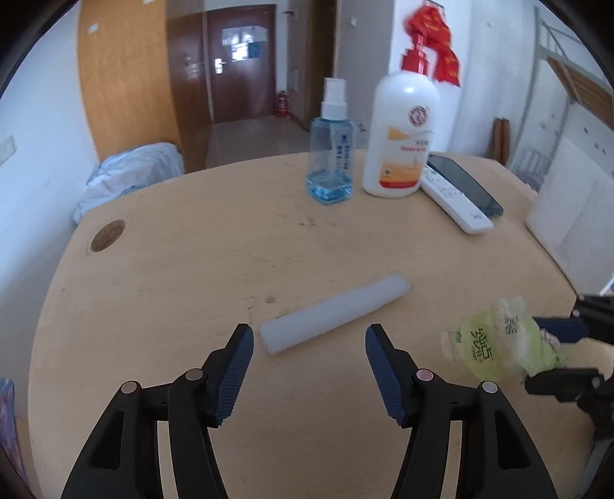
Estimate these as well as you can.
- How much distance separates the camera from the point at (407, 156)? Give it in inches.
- Approximately 8.3 inches.
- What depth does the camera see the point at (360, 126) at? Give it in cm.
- The depth is 153.7 centimetres.
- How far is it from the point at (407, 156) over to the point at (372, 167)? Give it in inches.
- roughly 1.6 inches
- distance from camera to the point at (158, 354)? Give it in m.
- I'd estimate 0.130 metres.
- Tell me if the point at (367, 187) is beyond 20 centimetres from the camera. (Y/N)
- Y
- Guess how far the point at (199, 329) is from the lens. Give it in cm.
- Its depth is about 14.6 centimetres.
